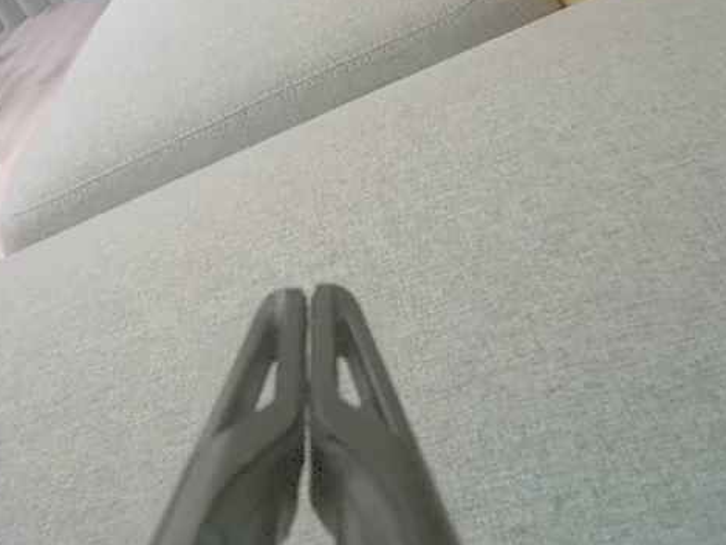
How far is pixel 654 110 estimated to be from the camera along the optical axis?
0.313 metres

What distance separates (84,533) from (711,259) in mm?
229

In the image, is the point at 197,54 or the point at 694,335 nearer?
the point at 694,335

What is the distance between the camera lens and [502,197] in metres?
0.307

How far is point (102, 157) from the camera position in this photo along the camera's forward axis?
67.3 cm

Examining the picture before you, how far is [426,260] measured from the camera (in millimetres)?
295

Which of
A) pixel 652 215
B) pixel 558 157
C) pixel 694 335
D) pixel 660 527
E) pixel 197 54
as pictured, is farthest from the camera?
pixel 197 54

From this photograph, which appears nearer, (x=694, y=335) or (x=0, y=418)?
(x=694, y=335)

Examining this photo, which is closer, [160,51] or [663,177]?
[663,177]

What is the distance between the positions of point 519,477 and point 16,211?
2.021 feet

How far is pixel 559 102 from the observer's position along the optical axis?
0.345 metres

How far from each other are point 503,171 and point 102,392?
0.633ft

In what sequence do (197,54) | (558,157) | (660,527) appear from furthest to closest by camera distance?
(197,54)
(558,157)
(660,527)

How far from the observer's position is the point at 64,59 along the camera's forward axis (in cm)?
266.5

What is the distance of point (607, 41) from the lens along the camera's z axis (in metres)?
0.379

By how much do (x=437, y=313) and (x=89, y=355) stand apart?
0.172 metres

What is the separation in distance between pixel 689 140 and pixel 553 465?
0.472 feet

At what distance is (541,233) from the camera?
0.925ft

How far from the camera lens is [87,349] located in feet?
1.148

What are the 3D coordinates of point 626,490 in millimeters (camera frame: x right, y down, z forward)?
(67, 56, 203)

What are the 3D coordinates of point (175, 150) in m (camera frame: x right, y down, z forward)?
(-0.164, -0.106, 0.653)

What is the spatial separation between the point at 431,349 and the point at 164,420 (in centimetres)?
10.7

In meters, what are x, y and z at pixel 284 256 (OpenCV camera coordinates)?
(-0.036, -0.007, 0.339)
